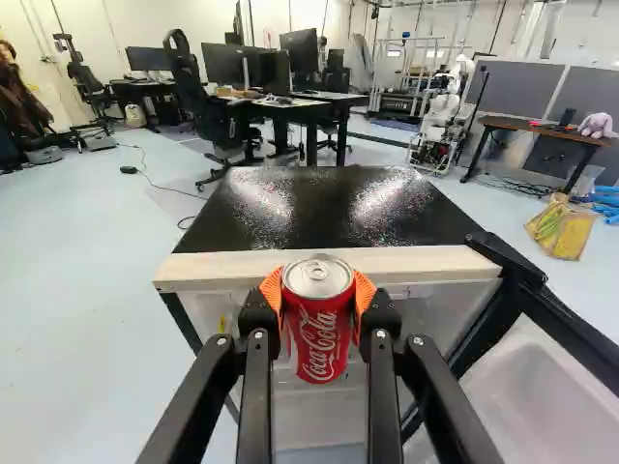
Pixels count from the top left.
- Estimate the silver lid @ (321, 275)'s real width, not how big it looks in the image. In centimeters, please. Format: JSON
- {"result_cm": 5.3}
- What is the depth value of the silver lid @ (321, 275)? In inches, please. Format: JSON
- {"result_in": 6.8}
